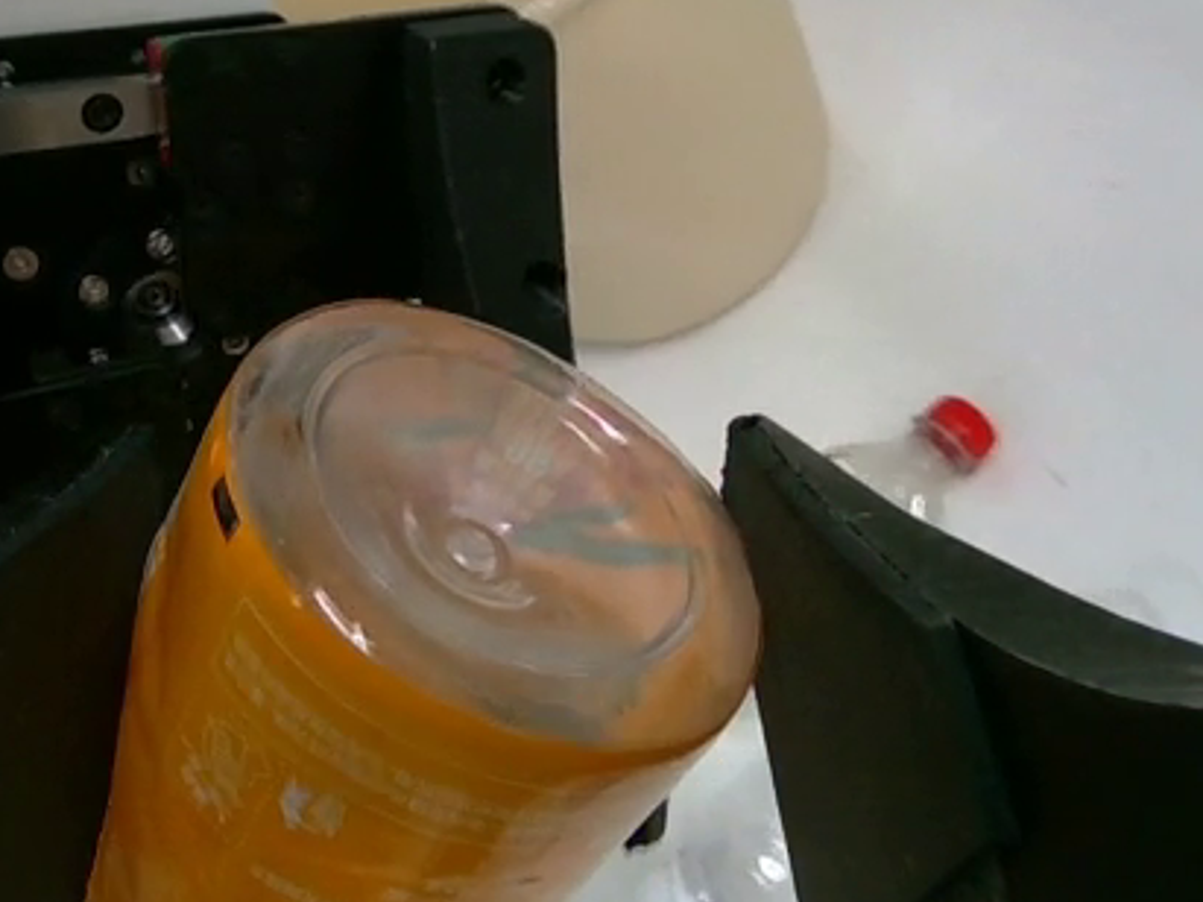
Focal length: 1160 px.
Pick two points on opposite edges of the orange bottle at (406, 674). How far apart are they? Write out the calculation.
True size ≈ 6.1 cm
Edge pixels: (139, 627), (718, 730)
Size in pixels = √((718 − 139)² + (730 − 627)²) = 588 px
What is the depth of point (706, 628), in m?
0.120
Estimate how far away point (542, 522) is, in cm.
12.5
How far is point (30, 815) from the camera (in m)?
0.105
